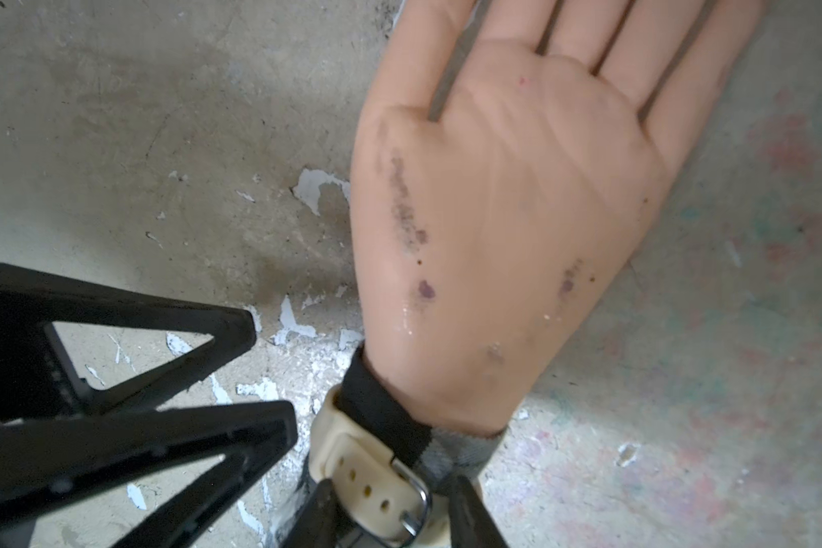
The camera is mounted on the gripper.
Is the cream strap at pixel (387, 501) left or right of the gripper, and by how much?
left 0.1 centimeters

